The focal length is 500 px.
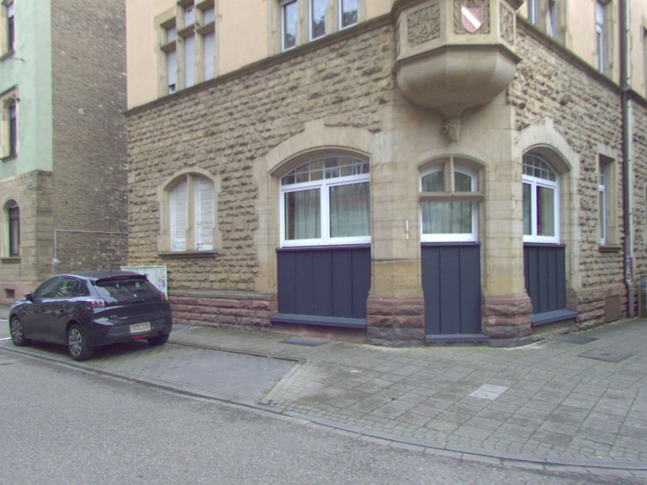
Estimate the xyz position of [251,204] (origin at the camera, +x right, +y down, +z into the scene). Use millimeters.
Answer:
(-1485, -761, 10196)

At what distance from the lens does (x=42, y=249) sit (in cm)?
1628

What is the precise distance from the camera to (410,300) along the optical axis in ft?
26.9

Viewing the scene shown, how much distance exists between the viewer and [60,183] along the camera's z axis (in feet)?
55.4

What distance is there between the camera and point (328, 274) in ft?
30.2

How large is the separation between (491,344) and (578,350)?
4.33ft

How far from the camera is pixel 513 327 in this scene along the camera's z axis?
825 centimetres

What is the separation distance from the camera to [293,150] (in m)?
9.58

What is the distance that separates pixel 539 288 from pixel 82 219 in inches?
594

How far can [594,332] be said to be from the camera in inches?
392

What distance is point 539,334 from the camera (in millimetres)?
8787

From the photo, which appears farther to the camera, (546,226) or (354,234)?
(546,226)

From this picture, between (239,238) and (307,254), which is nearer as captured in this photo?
(307,254)

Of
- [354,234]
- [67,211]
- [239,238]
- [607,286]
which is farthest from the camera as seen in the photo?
[67,211]

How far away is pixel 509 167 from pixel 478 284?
194 cm

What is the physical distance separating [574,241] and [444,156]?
3878 millimetres

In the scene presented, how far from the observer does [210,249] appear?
11194mm

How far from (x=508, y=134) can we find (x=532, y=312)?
2911 mm

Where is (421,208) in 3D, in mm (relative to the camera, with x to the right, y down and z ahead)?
(1607, -551, 8376)

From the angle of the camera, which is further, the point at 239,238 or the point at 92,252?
the point at 92,252

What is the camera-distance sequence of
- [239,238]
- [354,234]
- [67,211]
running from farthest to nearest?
[67,211]
[239,238]
[354,234]

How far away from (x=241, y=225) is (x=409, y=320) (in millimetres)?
4160

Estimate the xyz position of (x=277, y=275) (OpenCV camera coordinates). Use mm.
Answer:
(-934, 648, 9930)
